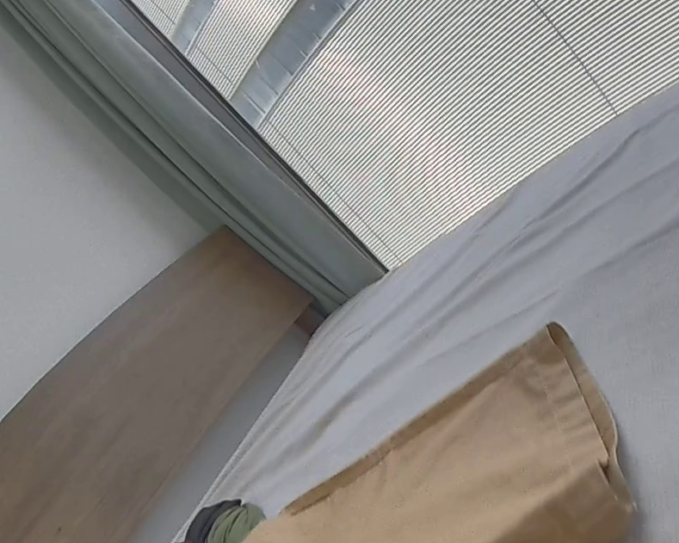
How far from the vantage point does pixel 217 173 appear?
1.42 metres

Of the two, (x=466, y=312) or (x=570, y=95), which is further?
(x=570, y=95)

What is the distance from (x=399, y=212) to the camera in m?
1.37

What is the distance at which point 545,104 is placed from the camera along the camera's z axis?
3.431 ft

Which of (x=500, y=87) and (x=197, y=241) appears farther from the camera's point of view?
(x=197, y=241)

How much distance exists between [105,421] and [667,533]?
1179mm

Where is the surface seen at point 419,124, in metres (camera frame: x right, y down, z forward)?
(0.204, -0.409, 1.228)

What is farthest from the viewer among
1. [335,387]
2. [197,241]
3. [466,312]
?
[197,241]

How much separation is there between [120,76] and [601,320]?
5.072 ft

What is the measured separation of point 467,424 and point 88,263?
4.269ft

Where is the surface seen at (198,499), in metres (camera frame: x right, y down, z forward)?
(-0.380, 0.540, 1.041)

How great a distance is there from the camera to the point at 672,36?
0.82 meters

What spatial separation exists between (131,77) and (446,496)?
1.52m

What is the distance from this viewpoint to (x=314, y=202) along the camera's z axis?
1.48 m

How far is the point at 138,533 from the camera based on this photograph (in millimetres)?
929

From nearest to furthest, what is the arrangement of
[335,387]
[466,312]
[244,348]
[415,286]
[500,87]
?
[466,312] < [335,387] < [415,286] < [500,87] < [244,348]

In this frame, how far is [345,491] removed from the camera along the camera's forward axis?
16.12 inches

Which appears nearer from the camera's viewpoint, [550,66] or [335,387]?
[335,387]

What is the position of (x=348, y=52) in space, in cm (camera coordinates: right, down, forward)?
(0.2, -60.3, 123.4)

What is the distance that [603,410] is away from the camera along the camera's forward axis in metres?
0.22

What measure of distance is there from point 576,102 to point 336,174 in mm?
727

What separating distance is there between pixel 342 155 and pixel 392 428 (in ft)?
3.48

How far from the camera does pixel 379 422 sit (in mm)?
510
